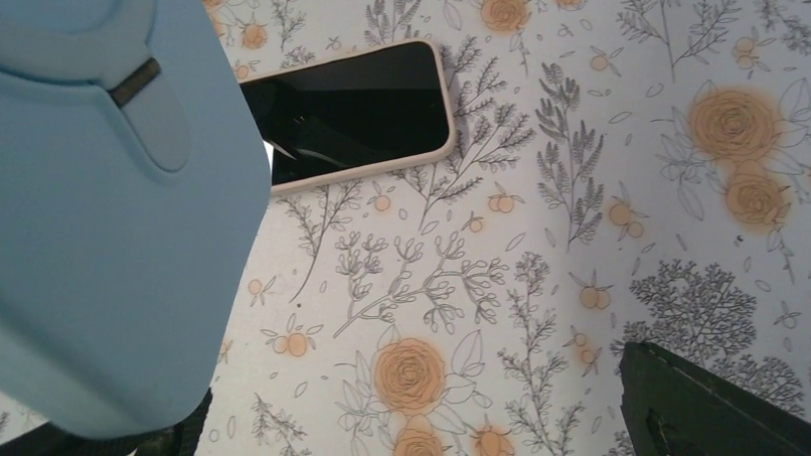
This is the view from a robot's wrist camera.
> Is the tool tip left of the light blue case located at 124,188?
no
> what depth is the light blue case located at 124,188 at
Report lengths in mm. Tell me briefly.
Somewhere near 60 mm.
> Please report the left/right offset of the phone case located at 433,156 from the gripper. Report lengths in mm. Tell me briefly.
From here, 7 mm right.
